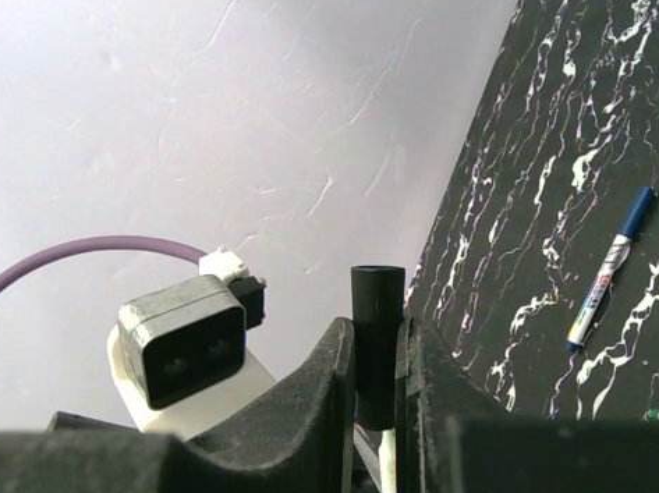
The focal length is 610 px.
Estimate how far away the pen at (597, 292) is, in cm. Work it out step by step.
True size ≈ 14.2 cm
Opposite edges: (570, 352), (648, 187)
Apparent size = √((648 − 570)² + (352 − 187)²) = 183 px
Depth = focal length × true size / apparent size = 610 × 14.2 / 183 = 47.3 cm
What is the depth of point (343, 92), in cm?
75.4
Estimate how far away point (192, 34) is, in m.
0.677
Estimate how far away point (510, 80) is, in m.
0.739
